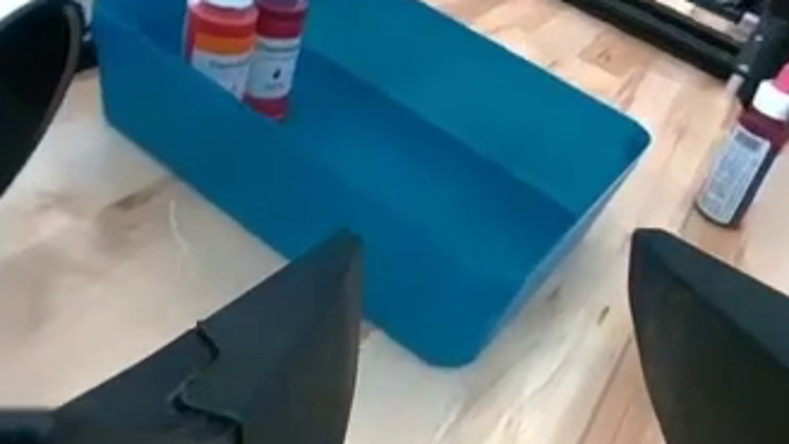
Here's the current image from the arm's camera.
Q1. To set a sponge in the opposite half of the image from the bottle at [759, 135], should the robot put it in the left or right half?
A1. Left

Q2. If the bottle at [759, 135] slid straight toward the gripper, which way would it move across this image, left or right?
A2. Left

